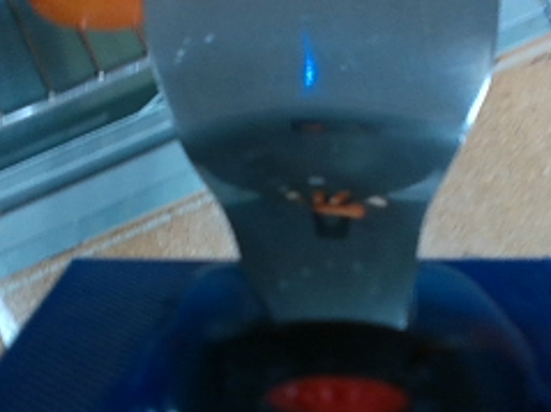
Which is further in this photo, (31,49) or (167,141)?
(167,141)

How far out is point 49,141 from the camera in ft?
0.928

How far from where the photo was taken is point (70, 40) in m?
0.249

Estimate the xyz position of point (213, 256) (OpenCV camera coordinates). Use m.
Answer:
(-0.032, 0.026, 0.363)

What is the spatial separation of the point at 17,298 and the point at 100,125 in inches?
4.67

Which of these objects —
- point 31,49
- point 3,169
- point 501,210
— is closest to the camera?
point 31,49

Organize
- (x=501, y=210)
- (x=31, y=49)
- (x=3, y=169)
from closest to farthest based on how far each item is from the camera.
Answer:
(x=31, y=49)
(x=3, y=169)
(x=501, y=210)

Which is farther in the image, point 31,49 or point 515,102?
point 515,102

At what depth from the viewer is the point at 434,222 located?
1.226ft

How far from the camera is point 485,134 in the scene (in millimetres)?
388

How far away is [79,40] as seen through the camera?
249 mm

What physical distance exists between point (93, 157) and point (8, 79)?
0.051 meters

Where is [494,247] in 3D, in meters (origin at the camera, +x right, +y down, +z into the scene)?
(0.114, 0.022, 0.373)

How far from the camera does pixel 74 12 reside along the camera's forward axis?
23.6cm

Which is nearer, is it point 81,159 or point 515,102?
point 81,159

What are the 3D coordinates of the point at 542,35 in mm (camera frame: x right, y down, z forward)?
(123, -79, 332)

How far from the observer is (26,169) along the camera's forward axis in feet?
0.918

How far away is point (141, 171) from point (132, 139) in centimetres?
1.7

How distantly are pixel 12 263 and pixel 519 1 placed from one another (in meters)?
0.252

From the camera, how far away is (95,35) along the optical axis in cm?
24.8

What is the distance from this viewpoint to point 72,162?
284mm

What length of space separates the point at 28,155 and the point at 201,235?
10.9cm

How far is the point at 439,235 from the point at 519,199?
0.049 m
